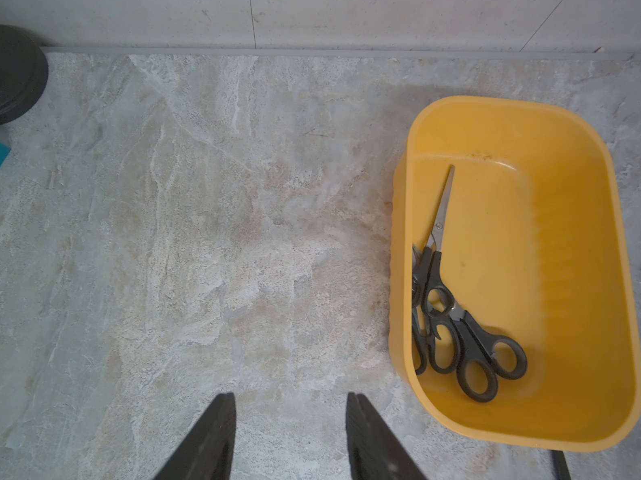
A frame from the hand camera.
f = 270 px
the long scissors @ (474, 342) fingertip range ... 8.6 inches
